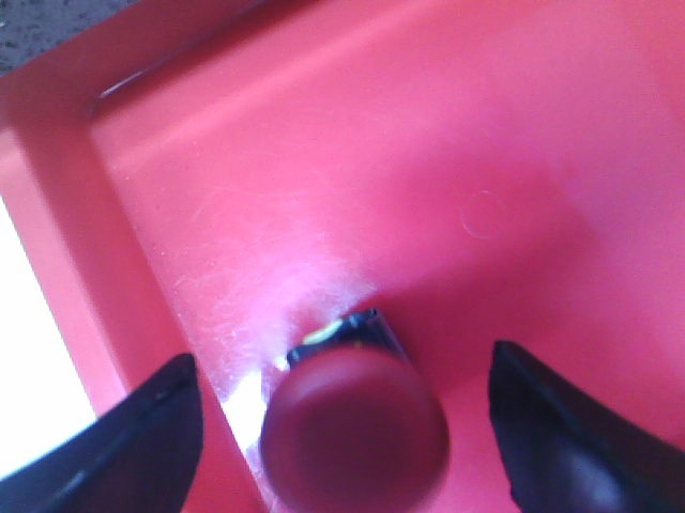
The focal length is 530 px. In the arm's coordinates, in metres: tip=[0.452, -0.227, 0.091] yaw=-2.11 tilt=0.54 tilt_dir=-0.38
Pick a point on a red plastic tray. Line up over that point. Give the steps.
Red plastic tray: at (231, 175)
Spot straight below the gripper: (352, 388)
Gap right in the image ~ -0.047 m
Gap up in the image ~ 0.070 m
Image right, in the arm's axes = (cos(yaw), sin(yaw)) = (cos(-2.11), sin(-2.11)) = (-0.513, -0.858)
Image up, in the arm's axes = (-sin(yaw), cos(yaw)) = (0.858, -0.513)
Move = gap right * image right + gap up * image up = -0.047 * (-0.513, -0.858) + 0.070 * (0.858, -0.513) = (0.084, 0.004) m
Goal = tip + move = (0.452, -0.227) + (0.084, 0.004) = (0.536, -0.223) m
Length of the move = sqrt(0.084**2 + 0.004**2) = 0.084 m
Already lined up (within 0.02 m)? 0.084 >= 0.02, so no
